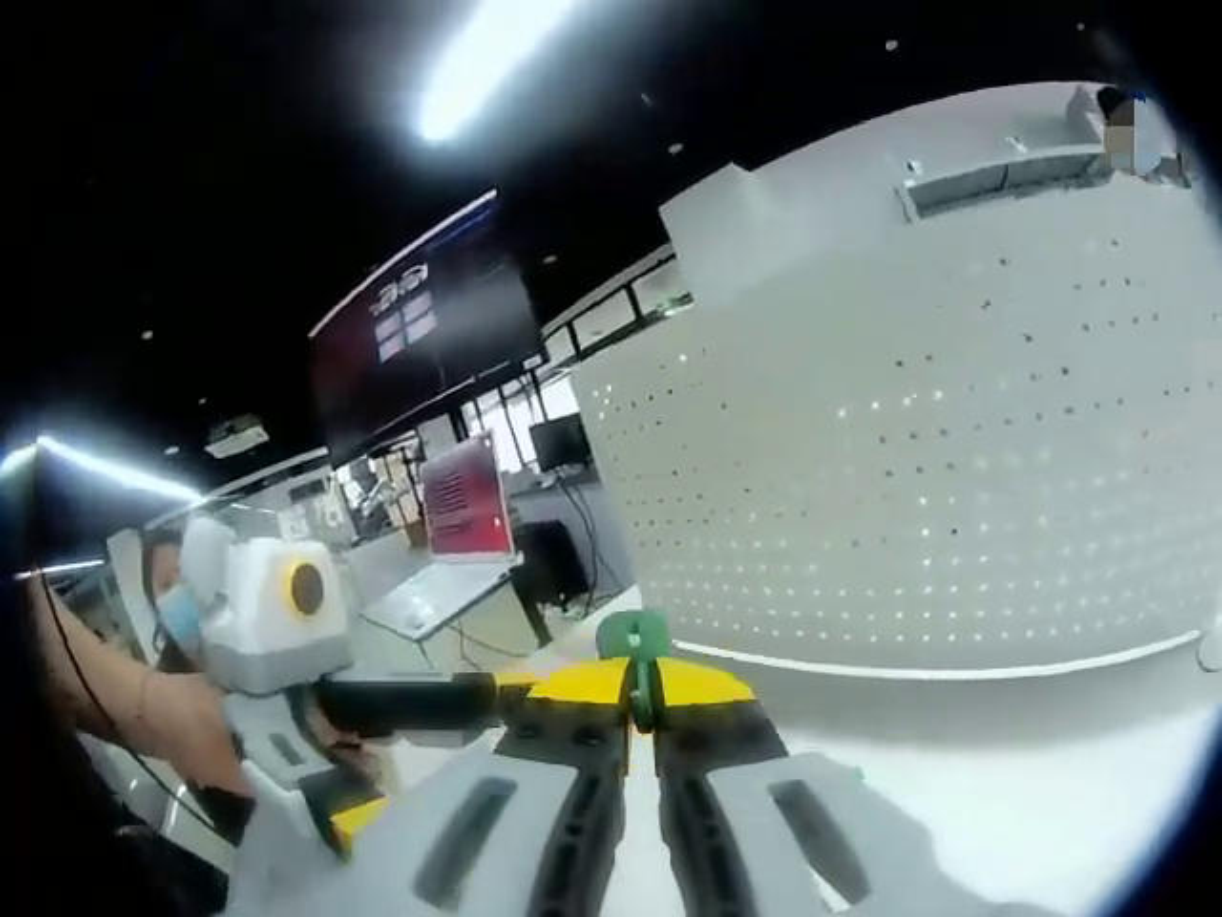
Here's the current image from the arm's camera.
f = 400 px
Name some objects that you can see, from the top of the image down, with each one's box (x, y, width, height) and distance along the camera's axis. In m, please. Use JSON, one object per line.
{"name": "large black television", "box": [311, 191, 233, 273], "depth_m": 0.620}
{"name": "black computer monitor", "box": [531, 413, 61, 59], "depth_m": 2.846}
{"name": "black office chair", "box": [514, 520, 76, 89], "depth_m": 2.563}

